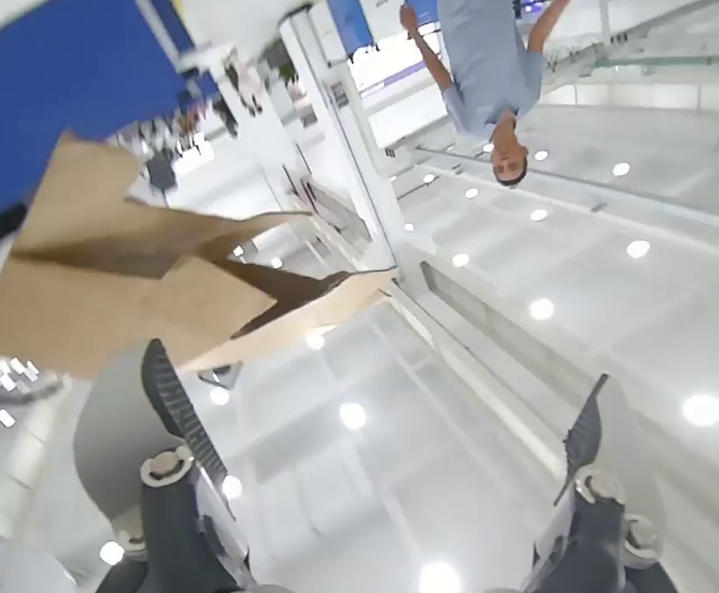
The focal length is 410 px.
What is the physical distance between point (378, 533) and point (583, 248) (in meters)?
4.771

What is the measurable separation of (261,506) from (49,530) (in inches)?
137.14

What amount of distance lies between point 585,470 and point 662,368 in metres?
4.799

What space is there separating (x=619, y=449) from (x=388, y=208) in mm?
7680

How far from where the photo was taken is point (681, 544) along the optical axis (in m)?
3.086

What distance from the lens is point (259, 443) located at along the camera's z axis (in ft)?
22.204

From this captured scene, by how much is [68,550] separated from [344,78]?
8354 millimetres

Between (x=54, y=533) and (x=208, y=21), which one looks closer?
(x=208, y=21)

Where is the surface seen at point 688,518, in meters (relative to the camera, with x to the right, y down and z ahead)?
(3.056, 2.017, 3.210)

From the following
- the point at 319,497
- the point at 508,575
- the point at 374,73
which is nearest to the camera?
the point at 508,575

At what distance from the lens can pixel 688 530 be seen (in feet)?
10.303

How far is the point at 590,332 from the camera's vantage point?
455.8 centimetres

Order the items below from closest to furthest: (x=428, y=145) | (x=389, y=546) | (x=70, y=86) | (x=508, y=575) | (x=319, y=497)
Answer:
(x=70, y=86)
(x=508, y=575)
(x=389, y=546)
(x=319, y=497)
(x=428, y=145)

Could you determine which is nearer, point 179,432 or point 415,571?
point 179,432

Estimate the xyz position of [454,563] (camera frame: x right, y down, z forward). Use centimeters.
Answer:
(121.0, 338.8, 462.0)

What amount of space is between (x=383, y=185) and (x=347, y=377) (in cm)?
345.1

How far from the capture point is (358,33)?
5623 millimetres

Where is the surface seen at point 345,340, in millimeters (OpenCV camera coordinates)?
(-261, 858, 7949)

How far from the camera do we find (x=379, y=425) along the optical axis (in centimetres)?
643.0

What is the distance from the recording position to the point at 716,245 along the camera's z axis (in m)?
3.586

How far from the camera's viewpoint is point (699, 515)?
317.6cm

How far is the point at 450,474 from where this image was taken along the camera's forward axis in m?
5.467

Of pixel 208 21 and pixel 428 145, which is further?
pixel 428 145
